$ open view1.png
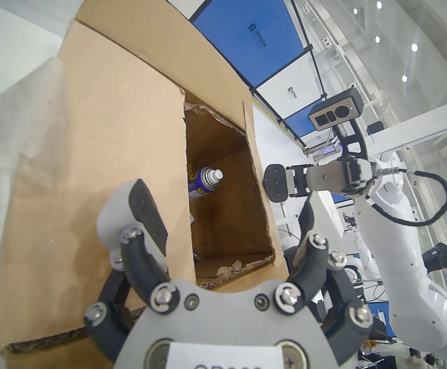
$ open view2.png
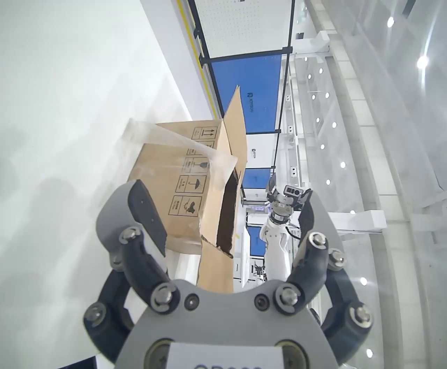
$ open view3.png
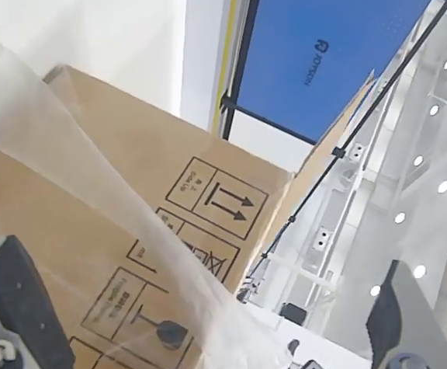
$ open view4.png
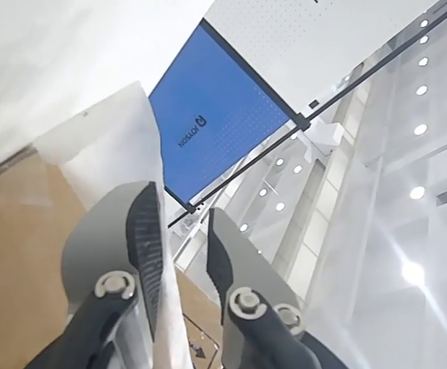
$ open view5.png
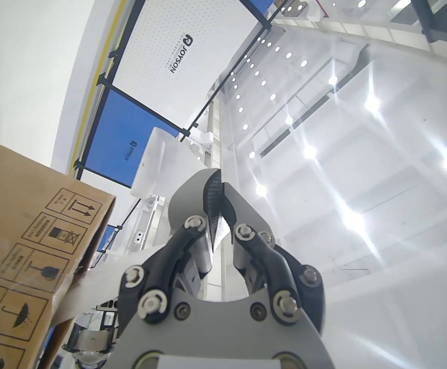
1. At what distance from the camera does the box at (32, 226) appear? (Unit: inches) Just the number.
6.5
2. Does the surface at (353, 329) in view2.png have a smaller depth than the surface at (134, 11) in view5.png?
Yes.
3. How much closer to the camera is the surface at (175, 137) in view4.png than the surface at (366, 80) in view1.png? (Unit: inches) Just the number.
74.9
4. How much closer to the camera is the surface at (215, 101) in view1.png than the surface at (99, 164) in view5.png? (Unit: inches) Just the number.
99.4
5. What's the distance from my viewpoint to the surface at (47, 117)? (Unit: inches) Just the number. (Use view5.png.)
11.5
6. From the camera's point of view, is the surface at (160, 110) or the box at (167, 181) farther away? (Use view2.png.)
surface at (160, 110)
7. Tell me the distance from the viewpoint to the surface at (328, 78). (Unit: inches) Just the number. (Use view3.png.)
110.5
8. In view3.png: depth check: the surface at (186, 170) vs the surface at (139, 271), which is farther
surface at (186, 170)
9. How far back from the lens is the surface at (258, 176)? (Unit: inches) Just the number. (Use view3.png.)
8.3
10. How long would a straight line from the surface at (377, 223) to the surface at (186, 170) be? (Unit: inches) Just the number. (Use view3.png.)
281.4
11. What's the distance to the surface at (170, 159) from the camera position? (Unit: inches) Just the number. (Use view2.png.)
12.0
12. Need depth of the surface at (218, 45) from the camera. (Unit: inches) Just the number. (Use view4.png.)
93.7
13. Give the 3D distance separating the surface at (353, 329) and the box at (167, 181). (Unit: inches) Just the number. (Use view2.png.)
10.9
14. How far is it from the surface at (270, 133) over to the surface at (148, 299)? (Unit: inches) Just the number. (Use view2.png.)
140.9
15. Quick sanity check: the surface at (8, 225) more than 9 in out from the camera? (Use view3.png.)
No.
